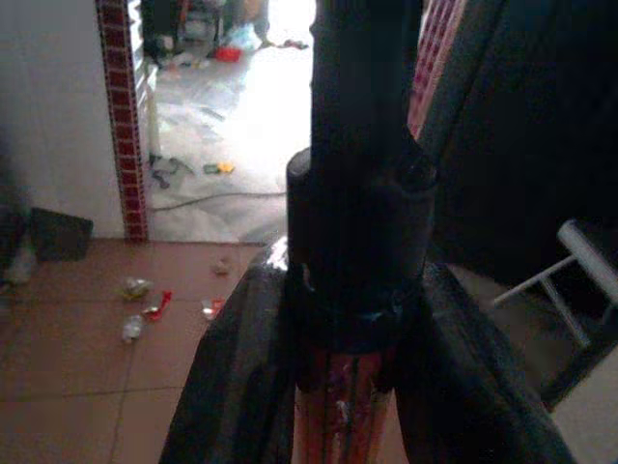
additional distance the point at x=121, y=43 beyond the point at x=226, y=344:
89.3 cm
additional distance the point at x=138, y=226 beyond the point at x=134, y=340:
27.2 cm
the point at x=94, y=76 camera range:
99.1 cm
